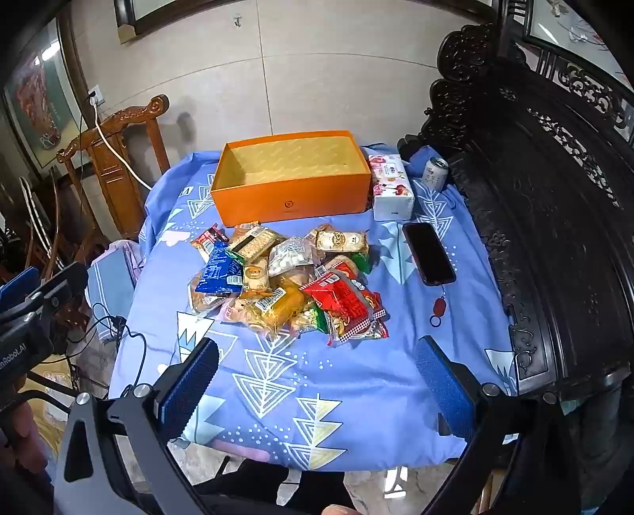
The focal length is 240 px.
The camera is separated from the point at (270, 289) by 0.388 m.
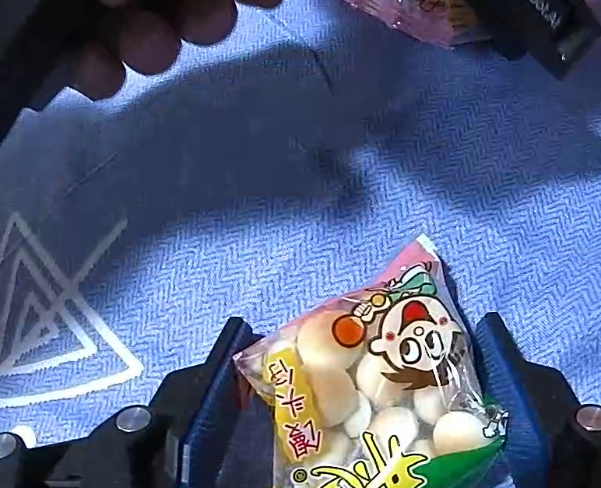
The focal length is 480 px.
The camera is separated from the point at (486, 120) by 0.154 m.
